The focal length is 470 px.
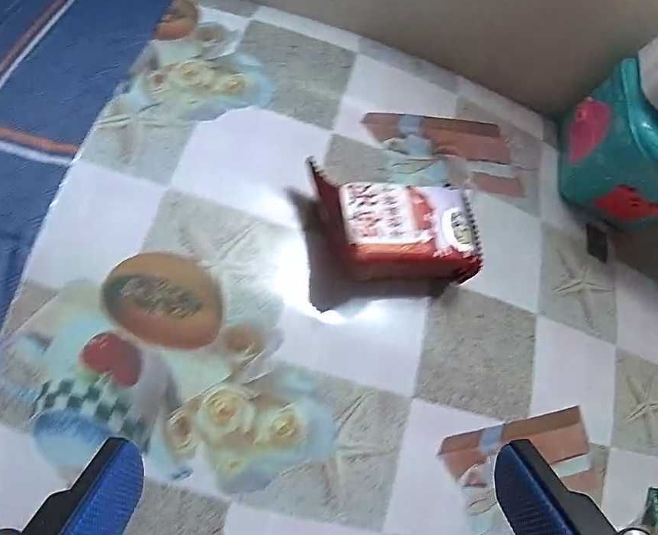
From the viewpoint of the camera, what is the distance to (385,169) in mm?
239

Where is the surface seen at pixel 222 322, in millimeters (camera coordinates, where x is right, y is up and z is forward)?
(-44, -22, 190)

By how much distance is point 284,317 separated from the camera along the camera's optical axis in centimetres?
19.7

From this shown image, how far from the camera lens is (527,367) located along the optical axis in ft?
0.726

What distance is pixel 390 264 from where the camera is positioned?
0.654ft

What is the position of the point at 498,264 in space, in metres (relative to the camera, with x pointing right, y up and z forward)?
(0.089, 0.003, 0.238)

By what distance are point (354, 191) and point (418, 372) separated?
0.277 feet

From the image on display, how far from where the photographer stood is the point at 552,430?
0.698ft

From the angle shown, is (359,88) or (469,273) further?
(359,88)

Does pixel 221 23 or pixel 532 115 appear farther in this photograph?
pixel 532 115

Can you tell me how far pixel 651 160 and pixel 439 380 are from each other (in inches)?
6.36

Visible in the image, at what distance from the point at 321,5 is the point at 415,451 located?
0.252 m

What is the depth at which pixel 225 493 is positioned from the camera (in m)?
0.166

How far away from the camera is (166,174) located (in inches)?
8.11

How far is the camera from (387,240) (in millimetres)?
196

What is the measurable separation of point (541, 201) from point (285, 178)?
15.4cm

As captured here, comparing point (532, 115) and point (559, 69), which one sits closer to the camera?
point (559, 69)
